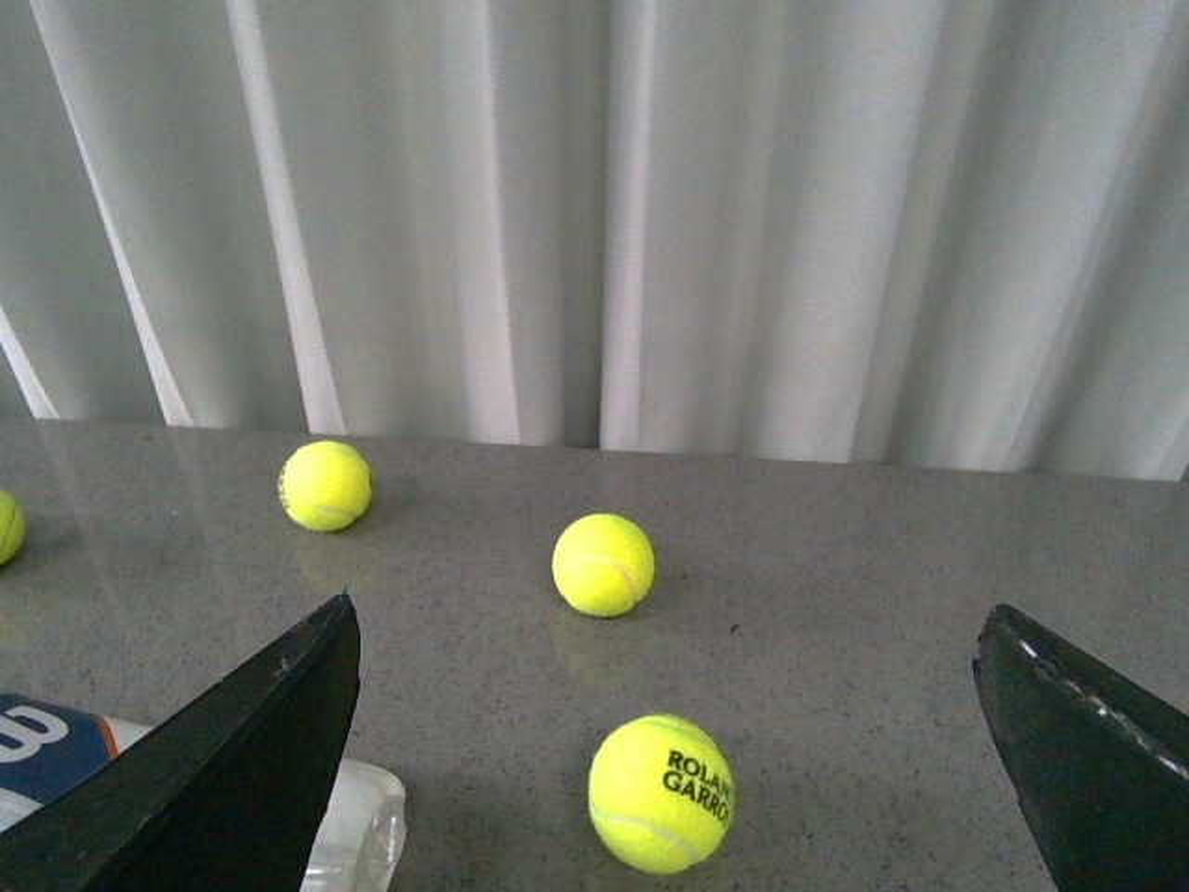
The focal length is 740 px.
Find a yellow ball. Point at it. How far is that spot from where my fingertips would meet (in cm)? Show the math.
Where the fingertips would meet: at (653, 621), depth: about 10.0 cm
Yellow ball: at (662, 788), depth: about 32.3 cm
Ahead = object depth - fingertip depth = 32.3 - 10.0 = 22.3 cm
Right of the fingertips: about 2.2 cm
Down from the fingertips: about 12.4 cm
Distance = sqrt(ahead^2 + right^2 + down^2) = sqrt(22.3^2 + 2.2^2 + 12.4^2) = 25.6 cm
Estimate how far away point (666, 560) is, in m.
0.56
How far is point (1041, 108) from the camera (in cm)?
53.2
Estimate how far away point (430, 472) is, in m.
0.66
